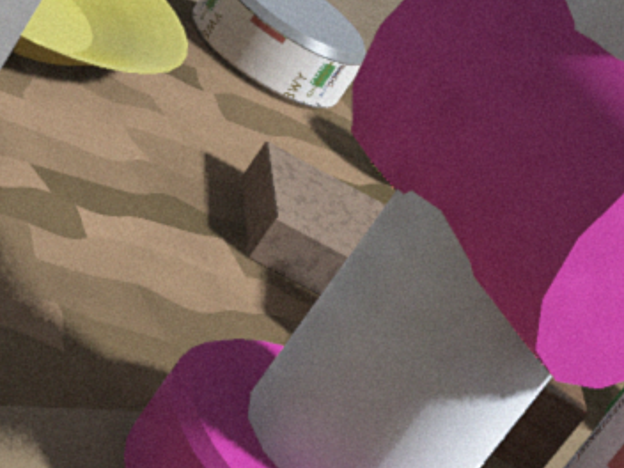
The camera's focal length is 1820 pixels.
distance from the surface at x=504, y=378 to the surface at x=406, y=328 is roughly 3.0 cm
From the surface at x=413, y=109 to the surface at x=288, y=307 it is 21.8 cm.
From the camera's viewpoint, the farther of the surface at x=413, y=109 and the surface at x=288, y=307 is the surface at x=288, y=307.
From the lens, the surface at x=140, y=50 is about 78.2 cm away.
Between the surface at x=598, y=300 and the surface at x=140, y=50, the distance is 36.5 cm.
